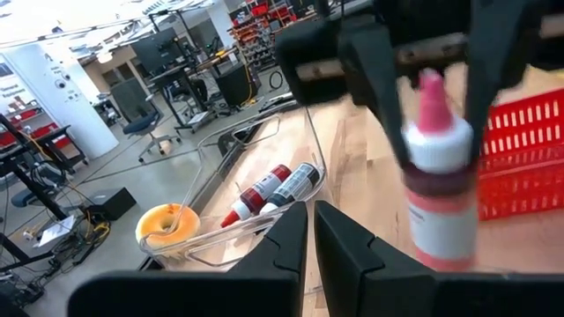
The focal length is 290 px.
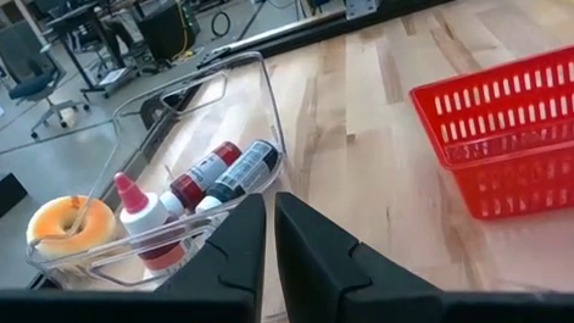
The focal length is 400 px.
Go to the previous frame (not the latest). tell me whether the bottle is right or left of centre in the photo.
Right
